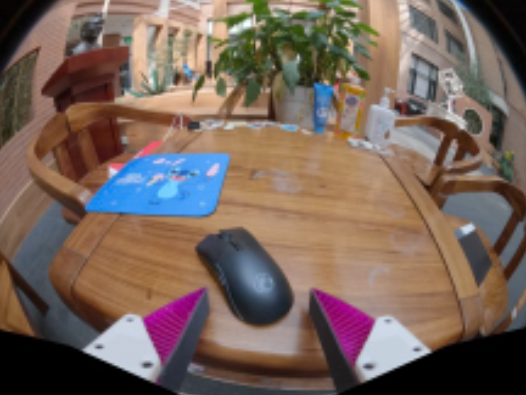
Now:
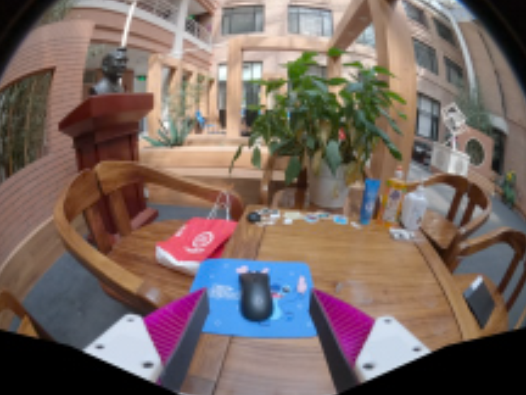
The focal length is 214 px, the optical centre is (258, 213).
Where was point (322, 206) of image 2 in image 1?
hidden
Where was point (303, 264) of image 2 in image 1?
[224, 155]
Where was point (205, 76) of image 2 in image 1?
[193, 31]
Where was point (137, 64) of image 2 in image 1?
[123, 28]
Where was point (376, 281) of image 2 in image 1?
[312, 174]
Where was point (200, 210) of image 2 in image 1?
hidden
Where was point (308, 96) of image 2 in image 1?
[267, 22]
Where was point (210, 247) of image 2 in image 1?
hidden
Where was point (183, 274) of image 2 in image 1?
hidden
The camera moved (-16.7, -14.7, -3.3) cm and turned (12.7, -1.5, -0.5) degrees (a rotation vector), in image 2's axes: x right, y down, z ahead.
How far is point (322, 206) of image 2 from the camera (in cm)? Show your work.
Match in image 1: hidden, so can't triangulate
Estimated depth ~ 114.2 cm
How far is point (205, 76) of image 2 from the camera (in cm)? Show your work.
Match in image 1: (193, 31)
Lens distortion: too large to triangulate
Estimated depth ~ 601.9 cm
